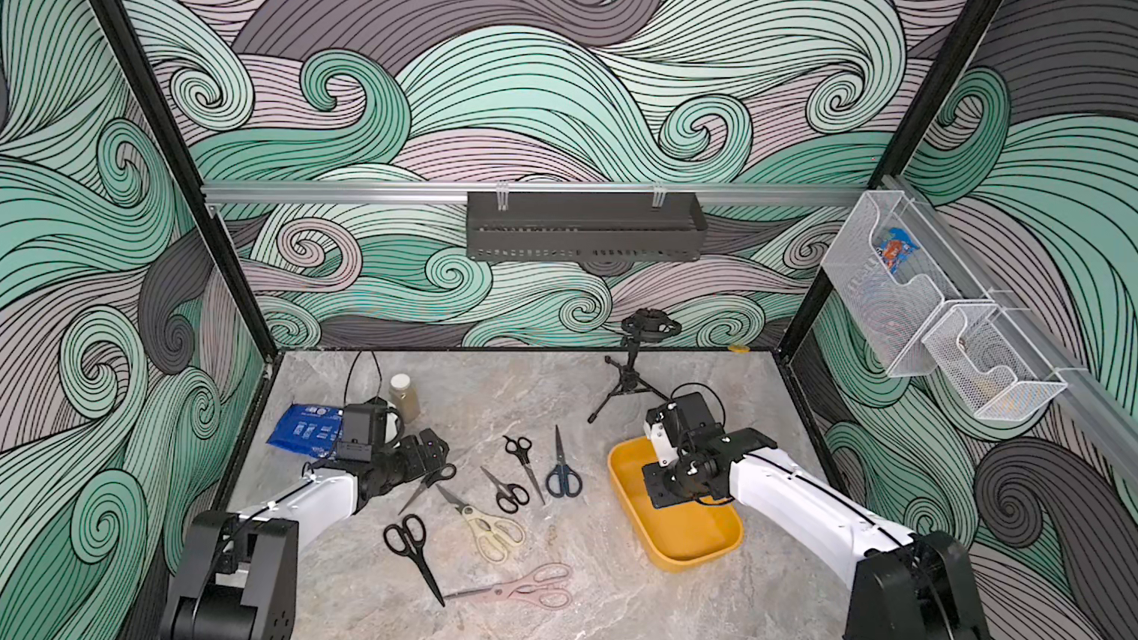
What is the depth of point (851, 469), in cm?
106.0
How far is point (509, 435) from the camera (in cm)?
108.5
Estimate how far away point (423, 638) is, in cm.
83.9
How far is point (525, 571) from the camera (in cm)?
90.8
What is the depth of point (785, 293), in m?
1.17
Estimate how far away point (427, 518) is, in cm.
96.9
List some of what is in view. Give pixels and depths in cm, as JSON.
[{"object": "cream kitchen scissors", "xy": [492, 535], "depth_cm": 93.8}, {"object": "pink scissors", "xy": [537, 587], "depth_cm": 88.5}, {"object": "large black scissors", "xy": [408, 539], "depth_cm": 94.0}, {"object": "black mini tripod", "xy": [647, 324], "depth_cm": 88.6}, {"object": "small spice bottle", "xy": [405, 398], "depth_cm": 104.8}]
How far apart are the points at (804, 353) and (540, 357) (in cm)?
59.3
